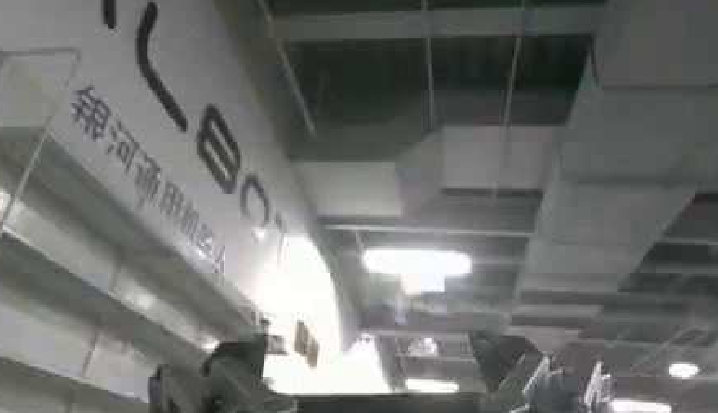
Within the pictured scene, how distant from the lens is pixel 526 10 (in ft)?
13.53

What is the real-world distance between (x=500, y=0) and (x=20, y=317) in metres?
3.74

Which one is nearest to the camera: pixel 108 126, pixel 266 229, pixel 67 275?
pixel 67 275

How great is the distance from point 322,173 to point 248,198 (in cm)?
141.3

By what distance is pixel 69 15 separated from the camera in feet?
7.66

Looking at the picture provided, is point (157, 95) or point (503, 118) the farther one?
point (503, 118)

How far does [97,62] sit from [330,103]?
3629mm

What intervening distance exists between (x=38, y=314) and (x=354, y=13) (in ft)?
10.40

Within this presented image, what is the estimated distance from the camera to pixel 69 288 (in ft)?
6.86

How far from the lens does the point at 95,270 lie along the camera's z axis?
2534 mm

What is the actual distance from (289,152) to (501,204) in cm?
297.6

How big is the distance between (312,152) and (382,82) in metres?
1.05

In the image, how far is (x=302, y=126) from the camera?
19.518 ft

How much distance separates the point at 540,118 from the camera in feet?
17.60

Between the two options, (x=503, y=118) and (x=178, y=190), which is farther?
(x=503, y=118)

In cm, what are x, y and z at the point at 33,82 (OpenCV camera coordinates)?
(-126.0, -47.9, 206.2)

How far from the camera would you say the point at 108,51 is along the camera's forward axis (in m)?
2.62

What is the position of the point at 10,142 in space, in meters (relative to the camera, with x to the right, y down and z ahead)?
(-1.168, -0.213, 1.780)

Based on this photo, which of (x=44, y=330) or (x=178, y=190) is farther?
(x=178, y=190)

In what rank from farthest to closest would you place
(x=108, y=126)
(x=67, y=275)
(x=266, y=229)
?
(x=266, y=229) > (x=108, y=126) > (x=67, y=275)

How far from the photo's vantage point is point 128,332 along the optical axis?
2.73 metres

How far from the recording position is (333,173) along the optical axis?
5.91 m

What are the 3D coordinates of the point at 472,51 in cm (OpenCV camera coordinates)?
(106.1, -144.9, 511.5)
